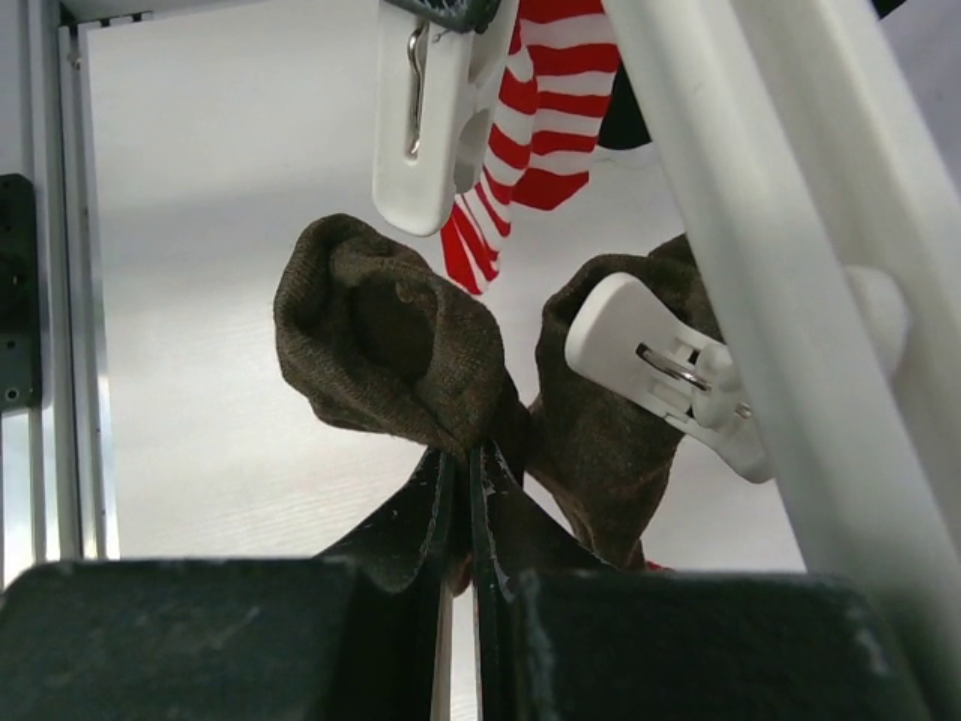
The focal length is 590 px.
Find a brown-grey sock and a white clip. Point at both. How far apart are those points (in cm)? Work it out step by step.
Brown-grey sock: pixel (388, 349), depth ≈ 13.5 cm
White clip: pixel (439, 75), depth ≈ 9.4 cm
Difference across the image ≈ 4.5 cm
Depth difference = 13.5 − 9.4 = 4.1 cm
Distance = √(difference across the image² + depth difference²) = √(4.5² + 4.1²) = 6.1 cm
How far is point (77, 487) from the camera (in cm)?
43.8
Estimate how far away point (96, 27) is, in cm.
53.7
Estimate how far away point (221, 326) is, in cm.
46.8
